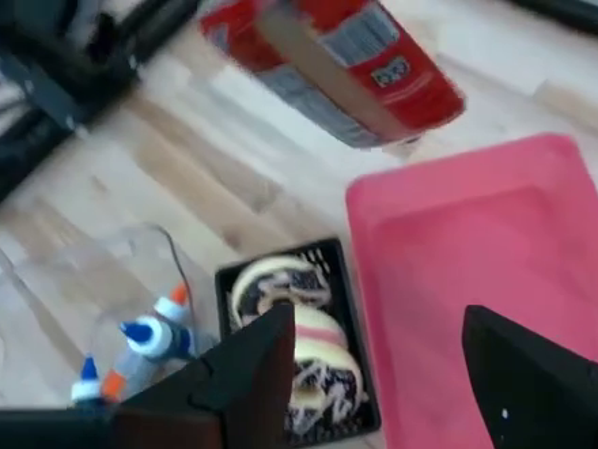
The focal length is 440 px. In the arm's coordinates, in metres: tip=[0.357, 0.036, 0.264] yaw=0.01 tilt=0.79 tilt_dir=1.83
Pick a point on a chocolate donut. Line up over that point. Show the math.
Chocolate donut: pixel (279, 279)
Going straight down, the gripper lands at: (431, 398)
Gap right in the image ≈ -0.110 m
Gap up in the image ≈ 0.087 m
Image right, in the arm's axes = (cos(yaw), sin(yaw)) = (cos(0.01), sin(0.01)) = (1.000, 0.010)
Image up, in the arm's axes = (-sin(yaw), cos(yaw)) = (-0.010, 1.000)
Move = gap right * image right + gap up * image up = -0.110 * (1.000, 0.010) + 0.087 * (-0.010, 1.000) = (-0.111, 0.086) m
New position = tip + move = (0.357, 0.036) + (-0.111, 0.086) = (0.246, 0.122) m
Distance to move = sqrt((-0.111)^2 + 0.086^2) = 0.140 m
Lined up already (within 0.02 m)? 0.140 >= 0.02, so no
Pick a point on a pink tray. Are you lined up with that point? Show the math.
Pink tray: pixel (481, 230)
Going straight down, the gripper lands at: (431, 398)
Gap right in the image ≈ 0.055 m
Gap up in the image ≈ 0.143 m
Image right, in the arm's axes = (cos(yaw), sin(yaw)) = (cos(0.01), sin(0.01)) = (1.000, 0.010)
Image up, in the arm's axes = (-sin(yaw), cos(yaw)) = (-0.010, 1.000)
Move = gap right * image right + gap up * image up = 0.055 * (1.000, 0.010) + 0.143 * (-0.010, 1.000) = (0.054, 0.144) m
New position = tip + move = (0.357, 0.036) + (0.054, 0.144) = (0.411, 0.180) m
Distance to move = sqrt(0.054^2 + 0.144^2) = 0.154 m
Lined up (within 0.02 m)? 0.154 >= 0.02, so no
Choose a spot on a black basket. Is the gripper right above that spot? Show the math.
Black basket: pixel (321, 252)
Going straight down, the gripper lands at: (431, 398)
Gap right in the image ≈ -0.081 m
Gap up in the image ≈ 0.115 m
Image right, in the arm's axes = (cos(yaw), sin(yaw)) = (cos(0.01), sin(0.01)) = (1.000, 0.010)
Image up, in the arm's axes = (-sin(yaw), cos(yaw)) = (-0.010, 1.000)
Move = gap right * image right + gap up * image up = -0.081 * (1.000, 0.010) + 0.115 * (-0.010, 1.000) = (-0.082, 0.114) m
New position = tip + move = (0.357, 0.036) + (-0.082, 0.114) = (0.275, 0.150) m
Distance to move = sqrt((-0.082)^2 + 0.114^2) = 0.140 m
Lined up (within 0.02 m)? 0.140 >= 0.02, so no
